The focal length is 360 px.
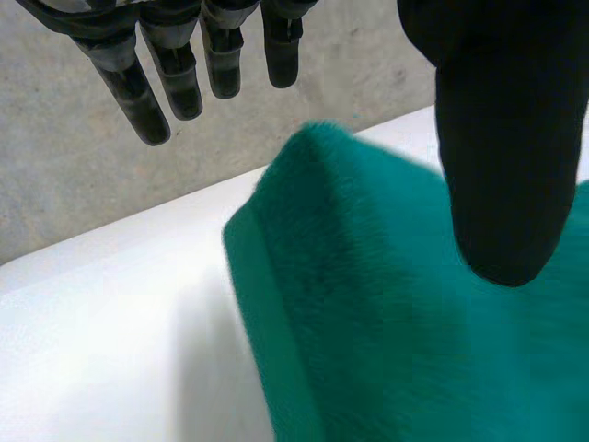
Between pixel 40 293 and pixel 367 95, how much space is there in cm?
59.2

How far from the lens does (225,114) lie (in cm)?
60.0

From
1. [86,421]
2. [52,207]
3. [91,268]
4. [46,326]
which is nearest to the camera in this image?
[86,421]

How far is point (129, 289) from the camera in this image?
367 mm

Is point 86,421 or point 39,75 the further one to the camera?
point 39,75

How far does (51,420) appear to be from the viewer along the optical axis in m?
0.23

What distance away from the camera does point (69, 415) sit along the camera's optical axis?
9.12 inches

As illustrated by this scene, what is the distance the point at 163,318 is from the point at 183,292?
3.4 centimetres

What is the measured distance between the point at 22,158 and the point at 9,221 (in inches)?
4.05

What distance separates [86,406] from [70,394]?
2.4 centimetres

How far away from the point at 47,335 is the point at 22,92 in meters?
0.38

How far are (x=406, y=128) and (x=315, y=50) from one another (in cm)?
20.7

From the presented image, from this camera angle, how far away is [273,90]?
2.005 feet

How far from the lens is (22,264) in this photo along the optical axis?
0.54 metres

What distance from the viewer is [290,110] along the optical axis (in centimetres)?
63.2

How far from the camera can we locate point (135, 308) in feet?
1.08

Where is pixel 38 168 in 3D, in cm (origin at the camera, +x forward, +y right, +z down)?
(54.5, -39.1, -8.4)

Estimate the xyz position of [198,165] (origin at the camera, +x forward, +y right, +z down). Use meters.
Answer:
(0.613, -0.165, -0.100)

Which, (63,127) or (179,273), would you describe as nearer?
(179,273)

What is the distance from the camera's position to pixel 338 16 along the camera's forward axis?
604mm

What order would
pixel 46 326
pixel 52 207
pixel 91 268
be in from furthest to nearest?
pixel 52 207, pixel 91 268, pixel 46 326

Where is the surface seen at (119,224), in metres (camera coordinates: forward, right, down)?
(0.576, -0.282, 0.000)

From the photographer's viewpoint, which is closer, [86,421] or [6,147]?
[86,421]
